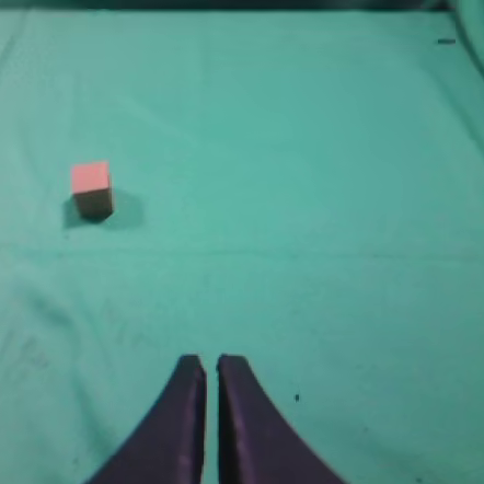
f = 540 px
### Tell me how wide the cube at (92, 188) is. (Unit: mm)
About 34 mm

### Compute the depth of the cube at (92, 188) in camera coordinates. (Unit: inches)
About 19.0 in

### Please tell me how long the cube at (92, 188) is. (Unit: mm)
About 53 mm

